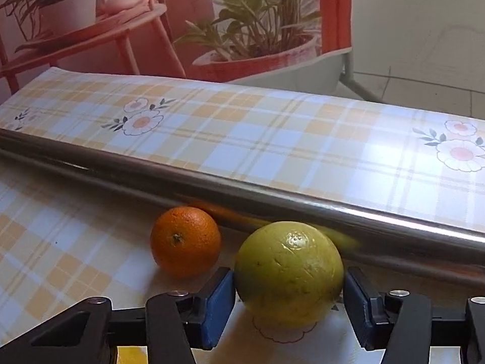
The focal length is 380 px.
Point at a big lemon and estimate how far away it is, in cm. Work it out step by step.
Position in the image: (288, 267)
Edge pixels: (273, 323), (303, 224)
Apparent size = √((303 - 273)² + (323 - 224)²) = 103 px
Real size ≈ 3.8 cm
Distance from the camera = focal length · real size / apparent size = 380 · 3.8 / 103 = 14.0 cm
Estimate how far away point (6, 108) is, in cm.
41.3
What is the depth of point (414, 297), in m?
0.095
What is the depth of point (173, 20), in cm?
81.2
